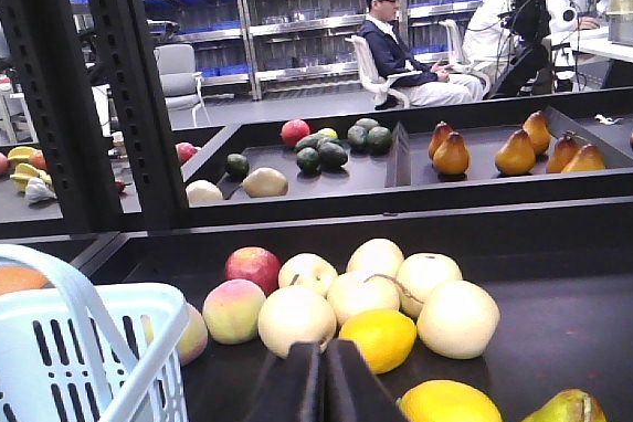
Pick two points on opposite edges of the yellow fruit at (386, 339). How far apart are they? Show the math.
Real size: about 6.4 cm
Endpoints: (361, 313), (404, 359)
Apparent size = sqrt((404 - 361)^2 + (359 - 313)^2) = 63 px
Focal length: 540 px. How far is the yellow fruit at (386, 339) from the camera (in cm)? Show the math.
Distance from the camera = focal length * real size / apparent size = 540 * 6.4 / 63 = 54.9 cm
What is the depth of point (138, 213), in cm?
94.1
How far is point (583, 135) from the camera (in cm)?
116.7
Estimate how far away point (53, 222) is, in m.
0.958
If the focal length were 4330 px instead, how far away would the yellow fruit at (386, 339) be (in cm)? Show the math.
Distance from the camera = focal length * real size / apparent size = 4330 * 6.4 / 63 = 439.9 cm
